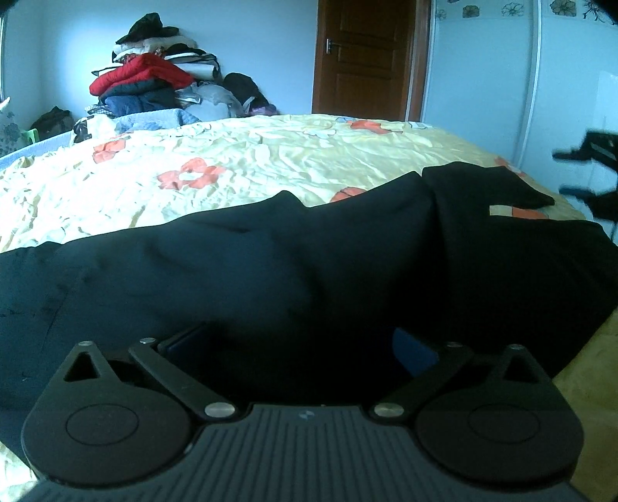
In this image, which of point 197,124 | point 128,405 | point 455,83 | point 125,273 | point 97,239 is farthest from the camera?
point 455,83

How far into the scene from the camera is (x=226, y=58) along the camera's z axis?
189.6cm

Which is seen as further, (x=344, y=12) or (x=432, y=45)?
(x=344, y=12)

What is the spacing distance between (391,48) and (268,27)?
3.561 ft

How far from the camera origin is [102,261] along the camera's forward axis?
0.580ft

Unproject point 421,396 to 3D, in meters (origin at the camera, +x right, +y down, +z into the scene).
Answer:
(0.030, 0.036, 0.065)

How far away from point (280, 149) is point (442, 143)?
0.357m

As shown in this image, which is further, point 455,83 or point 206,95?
point 206,95

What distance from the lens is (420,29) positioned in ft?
3.685

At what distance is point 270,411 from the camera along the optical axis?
6.0 cm

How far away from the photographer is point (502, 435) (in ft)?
0.143

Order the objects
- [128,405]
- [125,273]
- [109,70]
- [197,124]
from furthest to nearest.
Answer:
[109,70] > [197,124] > [125,273] > [128,405]

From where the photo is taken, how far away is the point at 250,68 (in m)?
1.992

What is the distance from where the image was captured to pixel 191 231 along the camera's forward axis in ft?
0.660

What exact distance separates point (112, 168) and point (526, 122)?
1.153 meters

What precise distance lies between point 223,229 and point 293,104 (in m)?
2.441

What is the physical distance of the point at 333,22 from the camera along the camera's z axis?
5.939 feet

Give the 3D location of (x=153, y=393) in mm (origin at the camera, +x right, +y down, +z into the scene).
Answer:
(-39, 35, 61)

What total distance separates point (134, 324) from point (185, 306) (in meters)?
0.034

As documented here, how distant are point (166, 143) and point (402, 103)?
2449 mm

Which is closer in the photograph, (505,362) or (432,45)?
(505,362)

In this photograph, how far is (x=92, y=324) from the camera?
0.455ft

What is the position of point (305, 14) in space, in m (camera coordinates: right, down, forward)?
(0.003, -2.053, 1.775)
